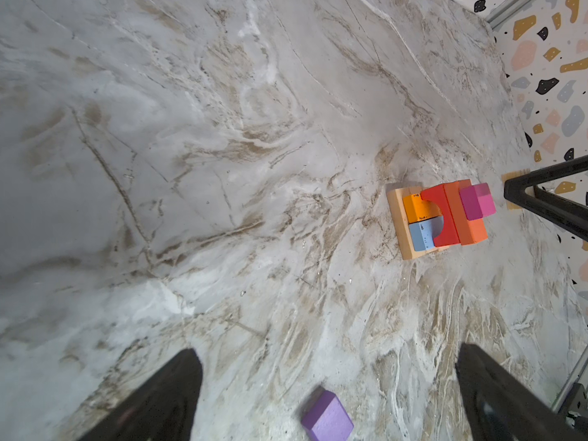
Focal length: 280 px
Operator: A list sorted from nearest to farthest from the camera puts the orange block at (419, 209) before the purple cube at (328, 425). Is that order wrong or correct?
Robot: wrong
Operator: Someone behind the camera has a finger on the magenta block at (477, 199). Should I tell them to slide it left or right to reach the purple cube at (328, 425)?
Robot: left
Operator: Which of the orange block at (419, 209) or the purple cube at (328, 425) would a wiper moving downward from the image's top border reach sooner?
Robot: the orange block
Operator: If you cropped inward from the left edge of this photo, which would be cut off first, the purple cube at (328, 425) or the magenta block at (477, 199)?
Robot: the purple cube
